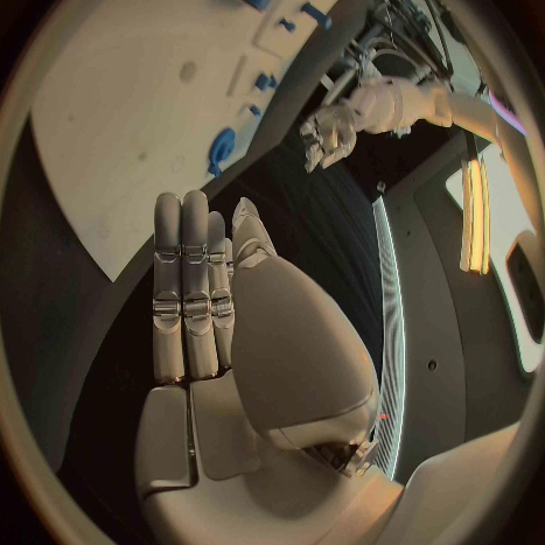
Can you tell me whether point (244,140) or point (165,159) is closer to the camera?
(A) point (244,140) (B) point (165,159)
B

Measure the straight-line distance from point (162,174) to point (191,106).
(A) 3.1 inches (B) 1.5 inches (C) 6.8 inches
A

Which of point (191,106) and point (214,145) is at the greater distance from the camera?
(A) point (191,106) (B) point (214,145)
B

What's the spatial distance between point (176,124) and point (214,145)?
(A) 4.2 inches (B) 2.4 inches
A

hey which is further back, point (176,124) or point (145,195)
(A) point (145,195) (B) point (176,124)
A

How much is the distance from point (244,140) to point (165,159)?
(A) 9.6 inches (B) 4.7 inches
A

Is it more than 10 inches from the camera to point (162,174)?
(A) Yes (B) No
B

